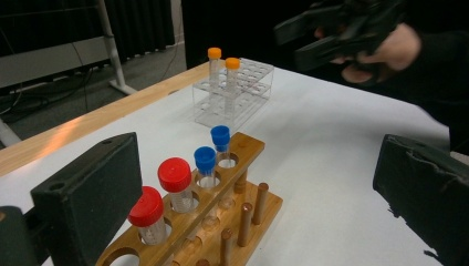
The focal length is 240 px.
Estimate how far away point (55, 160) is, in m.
0.342
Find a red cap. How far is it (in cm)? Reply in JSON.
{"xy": [147, 210], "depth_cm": 13.2}
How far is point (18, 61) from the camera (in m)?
1.321
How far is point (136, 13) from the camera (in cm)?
219.9
